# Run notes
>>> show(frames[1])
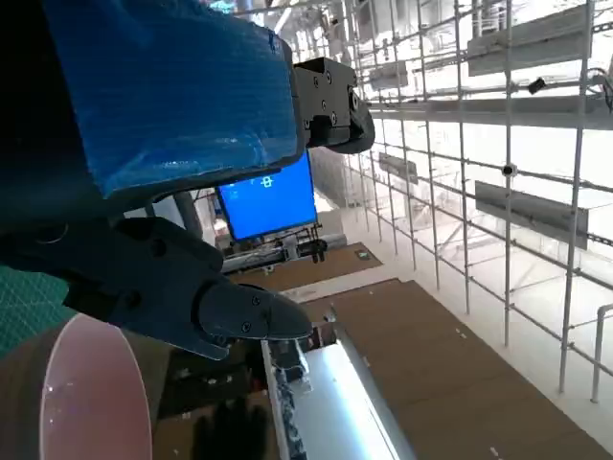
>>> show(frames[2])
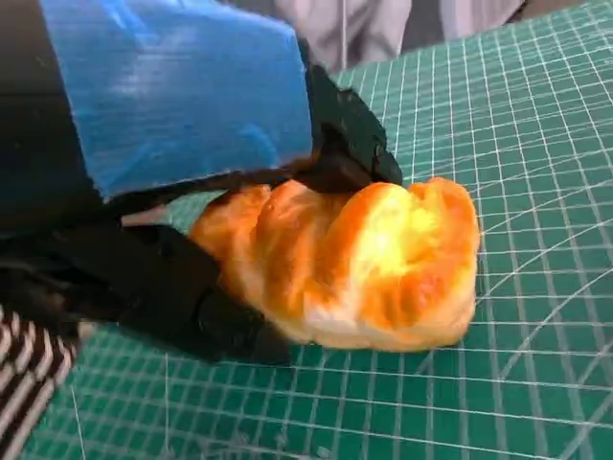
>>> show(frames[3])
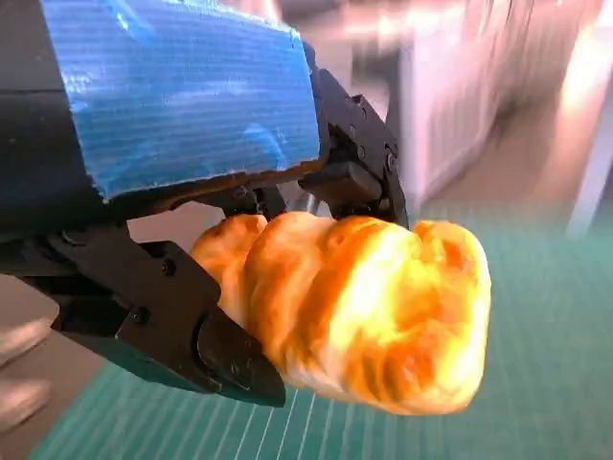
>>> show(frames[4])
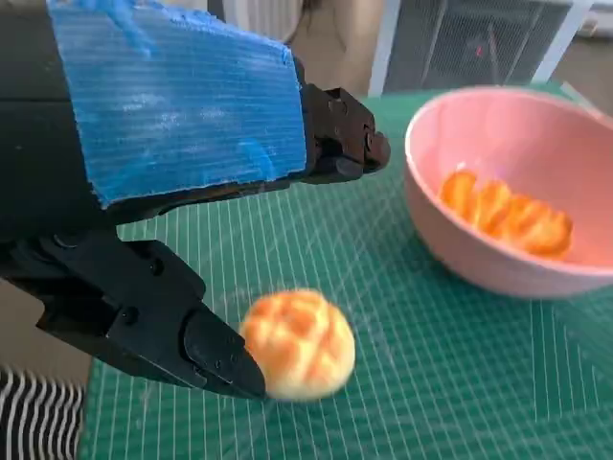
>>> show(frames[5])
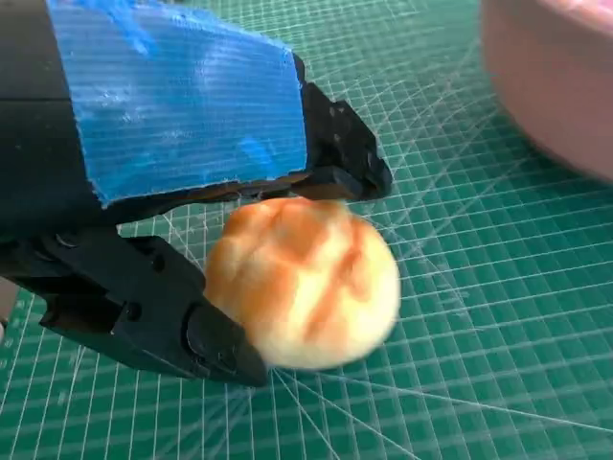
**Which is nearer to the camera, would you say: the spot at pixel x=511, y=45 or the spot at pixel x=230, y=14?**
The spot at pixel x=511, y=45.

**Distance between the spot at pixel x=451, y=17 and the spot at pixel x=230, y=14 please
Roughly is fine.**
0.2m.

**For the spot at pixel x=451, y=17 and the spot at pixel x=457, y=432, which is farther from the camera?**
The spot at pixel x=451, y=17.

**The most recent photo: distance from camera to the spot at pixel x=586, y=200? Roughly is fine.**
0.2m.

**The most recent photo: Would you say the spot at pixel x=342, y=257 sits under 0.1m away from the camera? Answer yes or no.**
No.

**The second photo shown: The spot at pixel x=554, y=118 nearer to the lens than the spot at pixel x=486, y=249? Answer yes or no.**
No.

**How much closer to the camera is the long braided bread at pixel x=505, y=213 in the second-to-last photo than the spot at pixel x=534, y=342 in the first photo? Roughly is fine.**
2.5m.

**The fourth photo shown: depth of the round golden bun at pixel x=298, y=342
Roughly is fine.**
0.2m.

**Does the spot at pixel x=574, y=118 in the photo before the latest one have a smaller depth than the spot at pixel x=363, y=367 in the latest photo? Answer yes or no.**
No.

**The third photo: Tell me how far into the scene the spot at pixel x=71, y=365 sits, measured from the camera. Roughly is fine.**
0.2m.

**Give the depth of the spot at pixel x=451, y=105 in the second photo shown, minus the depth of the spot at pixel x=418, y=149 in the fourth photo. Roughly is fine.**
-0.1m.

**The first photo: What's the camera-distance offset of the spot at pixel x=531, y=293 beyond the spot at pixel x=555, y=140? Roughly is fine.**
0.5m.

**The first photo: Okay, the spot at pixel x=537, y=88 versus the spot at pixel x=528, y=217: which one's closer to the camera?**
The spot at pixel x=537, y=88.

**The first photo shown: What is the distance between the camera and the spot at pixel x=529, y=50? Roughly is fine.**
2.4m.

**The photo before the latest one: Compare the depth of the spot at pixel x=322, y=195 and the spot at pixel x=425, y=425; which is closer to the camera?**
The spot at pixel x=425, y=425.

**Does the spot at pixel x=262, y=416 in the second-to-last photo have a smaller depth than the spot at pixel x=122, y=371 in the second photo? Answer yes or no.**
No.

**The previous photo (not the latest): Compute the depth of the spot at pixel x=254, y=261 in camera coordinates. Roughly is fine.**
0.3m.

